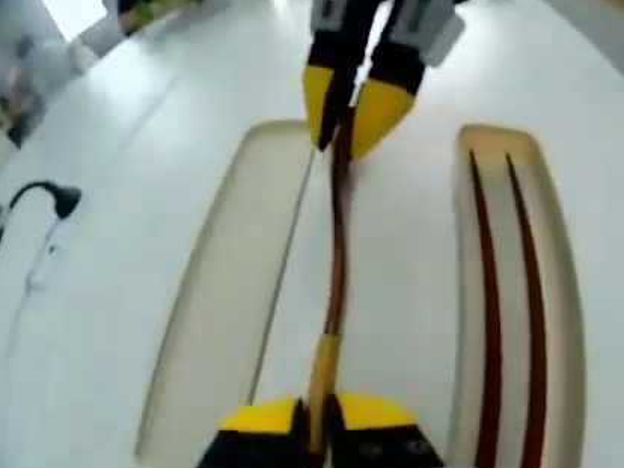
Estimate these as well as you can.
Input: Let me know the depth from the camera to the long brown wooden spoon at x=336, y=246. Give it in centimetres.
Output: 14.9 cm
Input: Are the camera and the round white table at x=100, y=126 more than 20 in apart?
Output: No
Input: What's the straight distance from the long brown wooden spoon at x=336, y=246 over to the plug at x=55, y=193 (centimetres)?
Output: 27.4 cm
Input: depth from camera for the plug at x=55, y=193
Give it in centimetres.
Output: 22.7 cm
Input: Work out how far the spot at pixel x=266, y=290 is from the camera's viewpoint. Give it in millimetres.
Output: 151 mm
